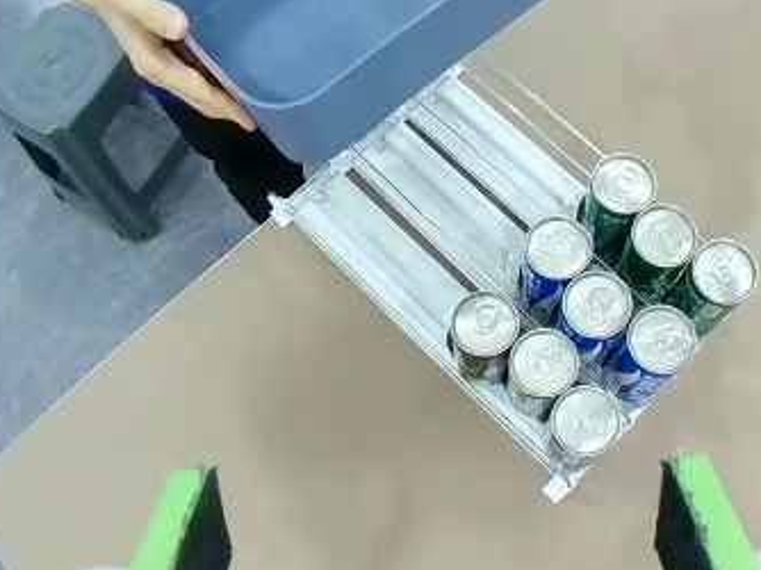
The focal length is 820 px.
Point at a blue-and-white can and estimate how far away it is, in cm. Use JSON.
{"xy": [659, 345], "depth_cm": 57.8}
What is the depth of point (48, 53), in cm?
146.3
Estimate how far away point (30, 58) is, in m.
1.463
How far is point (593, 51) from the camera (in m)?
0.837
